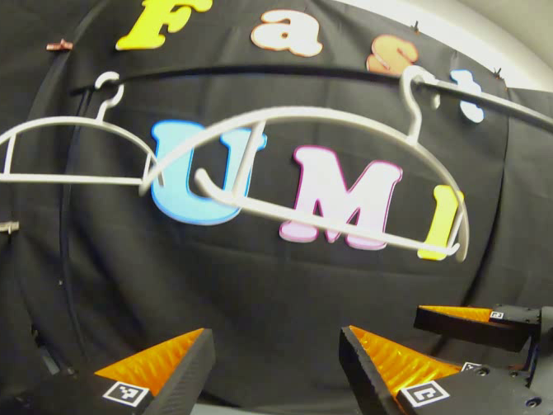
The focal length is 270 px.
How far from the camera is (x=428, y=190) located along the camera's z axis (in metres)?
0.732

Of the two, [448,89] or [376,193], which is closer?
[448,89]

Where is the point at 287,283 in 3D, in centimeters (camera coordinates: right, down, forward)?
(2.9, 23.6, 69.3)

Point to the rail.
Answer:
(492, 101)

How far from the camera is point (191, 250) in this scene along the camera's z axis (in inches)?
26.39

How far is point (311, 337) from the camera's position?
69.9 centimetres

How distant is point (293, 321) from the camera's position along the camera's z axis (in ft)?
2.281

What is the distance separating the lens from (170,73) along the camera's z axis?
10.69 inches

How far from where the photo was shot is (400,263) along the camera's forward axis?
0.723 meters

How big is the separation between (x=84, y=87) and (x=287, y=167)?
53.3 centimetres

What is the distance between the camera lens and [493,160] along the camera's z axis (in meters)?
0.703

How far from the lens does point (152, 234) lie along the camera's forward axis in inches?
25.98

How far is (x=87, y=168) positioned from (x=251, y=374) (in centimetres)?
88.2

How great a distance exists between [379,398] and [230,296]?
67.0 cm

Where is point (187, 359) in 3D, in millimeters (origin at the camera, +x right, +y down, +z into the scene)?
(-42, 81, 100)

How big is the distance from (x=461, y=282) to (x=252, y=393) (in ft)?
2.776

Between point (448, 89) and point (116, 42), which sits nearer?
point (448, 89)
